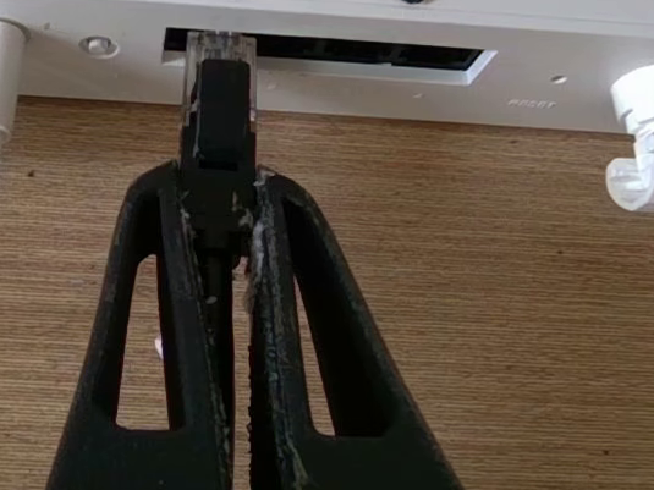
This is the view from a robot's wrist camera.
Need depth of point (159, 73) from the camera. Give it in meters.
Roughly 0.139m from the viewpoint.
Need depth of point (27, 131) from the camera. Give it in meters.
Roughly 0.141m from the viewpoint.
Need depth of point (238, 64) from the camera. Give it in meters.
Roughly 0.123m from the viewpoint.
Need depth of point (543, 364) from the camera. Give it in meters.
Roughly 0.156m from the viewpoint.
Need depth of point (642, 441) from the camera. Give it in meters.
Roughly 0.157m from the viewpoint.
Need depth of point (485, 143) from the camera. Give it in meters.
Roughly 0.167m from the viewpoint.
